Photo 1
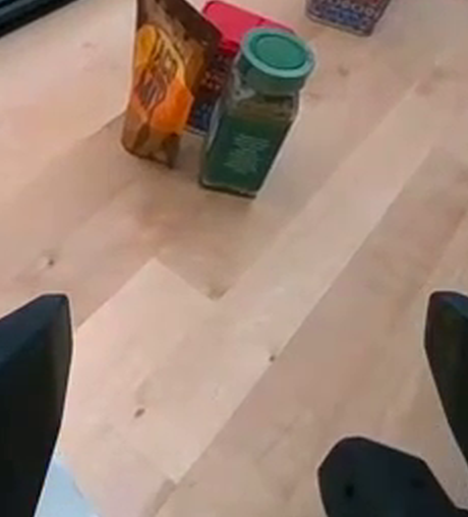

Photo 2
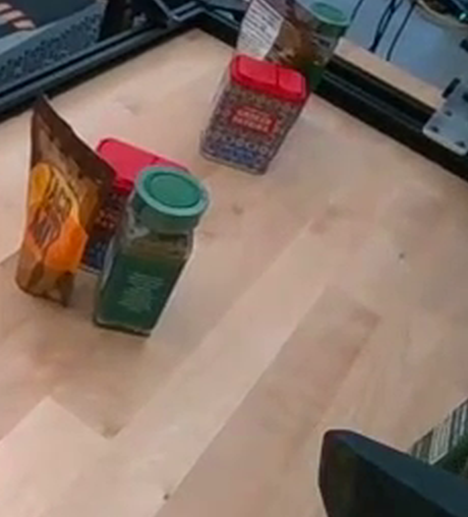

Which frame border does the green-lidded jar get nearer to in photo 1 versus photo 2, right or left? Right
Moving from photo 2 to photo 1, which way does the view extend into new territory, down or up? Down
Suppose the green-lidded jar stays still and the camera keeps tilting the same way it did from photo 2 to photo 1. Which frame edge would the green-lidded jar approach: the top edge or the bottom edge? The top edge
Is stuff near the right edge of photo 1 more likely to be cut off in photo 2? No
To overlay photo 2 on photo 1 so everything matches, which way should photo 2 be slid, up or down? Up
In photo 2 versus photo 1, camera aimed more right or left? Right
